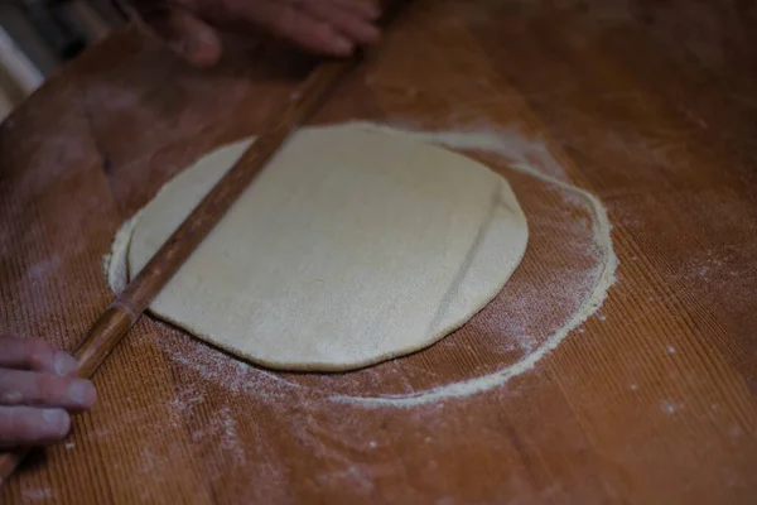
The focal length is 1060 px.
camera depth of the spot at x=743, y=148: 705 millimetres
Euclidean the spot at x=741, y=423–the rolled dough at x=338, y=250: 252 millimetres
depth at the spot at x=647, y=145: 712 millimetres
